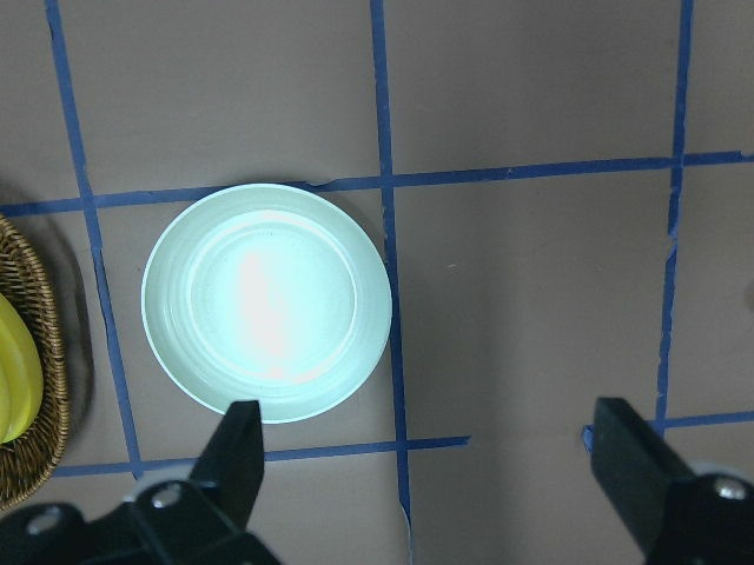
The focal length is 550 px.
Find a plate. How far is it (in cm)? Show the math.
Location: (268, 305)
Edges: (143, 276), (389, 327)
Size in the image = sqrt((389 - 143)**2 + (327 - 276)**2) = 251 px
Real size ~ 19.8 cm
Depth = focal length * real size / size in the image = 550 * 19.8 / 251 = 43.4 cm
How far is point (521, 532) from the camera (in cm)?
52.8
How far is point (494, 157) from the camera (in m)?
0.443
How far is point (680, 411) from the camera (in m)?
0.505
